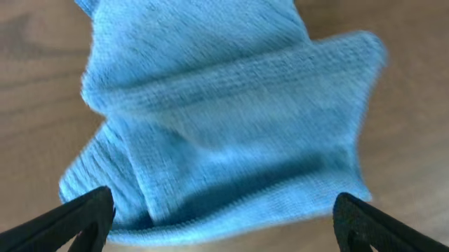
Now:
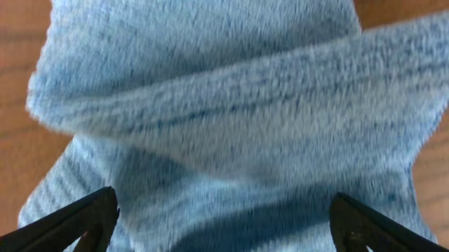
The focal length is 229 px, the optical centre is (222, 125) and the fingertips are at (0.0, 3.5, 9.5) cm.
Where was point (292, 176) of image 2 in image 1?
[266, 151]
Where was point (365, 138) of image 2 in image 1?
[316, 120]
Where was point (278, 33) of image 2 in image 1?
[249, 46]
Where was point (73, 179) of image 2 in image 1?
[101, 154]
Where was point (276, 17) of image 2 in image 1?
[247, 36]
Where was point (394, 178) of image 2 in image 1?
[342, 153]
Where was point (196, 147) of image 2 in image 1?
[195, 125]
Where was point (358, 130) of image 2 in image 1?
[310, 114]
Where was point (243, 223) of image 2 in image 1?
[230, 191]
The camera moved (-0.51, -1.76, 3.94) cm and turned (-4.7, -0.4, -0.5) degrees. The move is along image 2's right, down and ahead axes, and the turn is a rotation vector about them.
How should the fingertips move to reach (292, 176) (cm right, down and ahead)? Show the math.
Match in image 1: (266, 151)
Lens distortion: small
With the camera's turn undone = (266, 151) rotated by (4.7, 0.4, 0.5) degrees = (267, 133)
Parallax in y = 133 - 176 = -43 px
Pixels from centre = 133 - 125 = 8 px
Depth = (focal length × move down - pixels from centre × move ahead) / parallax = (229 × (-1.76) - 8 × 3.94) / (-43) = (-403.04 - 31.52) / (-43) = -434.56 / (-43) = 10.1 cm
Right of the camera = (x - centre x) × depth / focal length = (292 - 222) × 10.1 / 229 = 3.1 cm
Down from the camera = (y - centre y) × depth / focal length = (176 - 125) × 10.1 / 229 = 2.2 cm
Offset = (right, down, depth) - fingertips = (3.1, 2.2, 10.1) - (0.0, 3.5, 9.5) = (3.1, -1.3, 0.6) cm
Between the fingers? maybe
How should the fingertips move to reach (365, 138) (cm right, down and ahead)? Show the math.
Match in image 1: (316, 120)
Lens distortion: small
With the camera's turn undone = (316, 120) rotated by (4.7, 0.4, 0.5) degrees = (318, 102)
Parallax in x = 318 - 365 = -47 px
Pixels from centre = 318 - 222 = 96 px
Depth = (focal length × move right - pixels from centre × move ahead) / parallax = (229 × (-0.51) - 96 × 3.94) / (-47) = (-116.79 - 378.24) / (-47) = -495.03 / (-47) = 10.5 cm
Right of the camera = (x - centre x) × depth / focal length = (365 - 222) × 10.5 / 229 = 6.6 cm
Down from the camera = (y - centre y) × depth / focal length = (138 - 125) × 10.5 / 229 = 0.6 cm
Offset = (right, down, depth) - fingertips = (6.6, 0.6, 10.5) - (0.0, 3.5, 9.5) = (6.6, -2.9, 1.0) cm
Between the fingers? no
